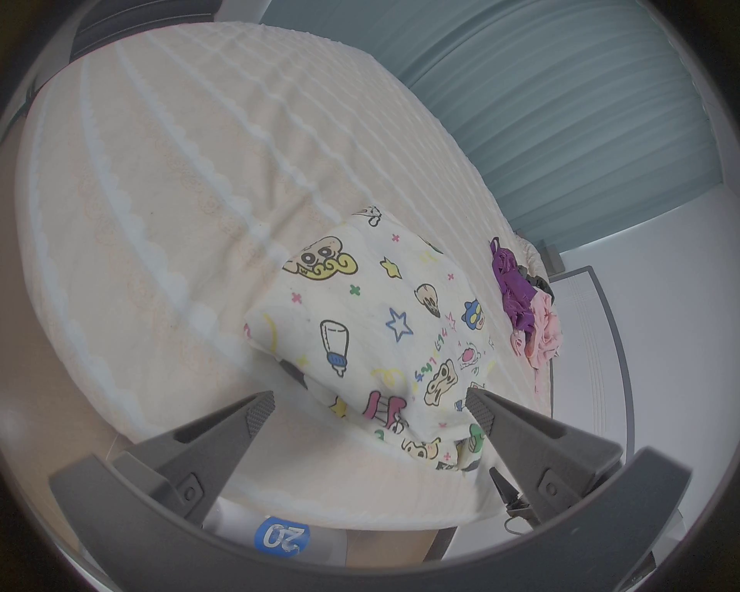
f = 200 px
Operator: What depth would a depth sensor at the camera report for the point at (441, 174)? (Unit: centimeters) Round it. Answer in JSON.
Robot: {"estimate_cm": 46}
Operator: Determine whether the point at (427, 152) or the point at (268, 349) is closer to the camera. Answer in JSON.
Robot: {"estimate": "point at (268, 349)"}
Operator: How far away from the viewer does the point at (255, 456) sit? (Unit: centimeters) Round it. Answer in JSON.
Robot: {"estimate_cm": 10}
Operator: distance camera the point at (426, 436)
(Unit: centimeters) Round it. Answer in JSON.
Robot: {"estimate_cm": 13}
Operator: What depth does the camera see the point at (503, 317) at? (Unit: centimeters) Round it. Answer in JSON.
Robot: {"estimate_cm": 45}
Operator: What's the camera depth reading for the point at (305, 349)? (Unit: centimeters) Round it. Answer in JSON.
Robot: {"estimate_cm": 11}
